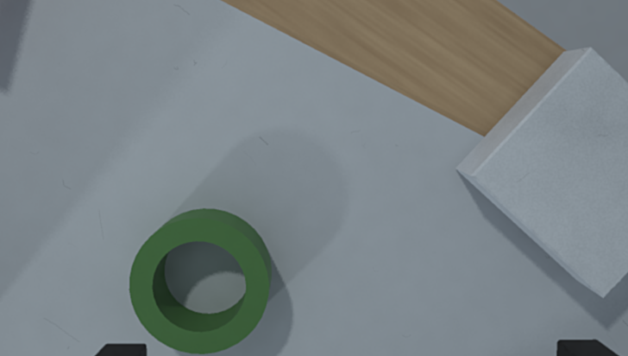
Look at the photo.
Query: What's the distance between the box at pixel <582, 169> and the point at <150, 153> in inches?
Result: 5.9
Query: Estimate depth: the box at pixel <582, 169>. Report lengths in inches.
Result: 8.3
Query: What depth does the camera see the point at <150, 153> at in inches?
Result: 9.1
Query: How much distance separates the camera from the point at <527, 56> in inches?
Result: 9.0
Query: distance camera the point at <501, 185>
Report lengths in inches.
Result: 8.3
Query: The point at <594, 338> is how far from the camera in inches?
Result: 9.5
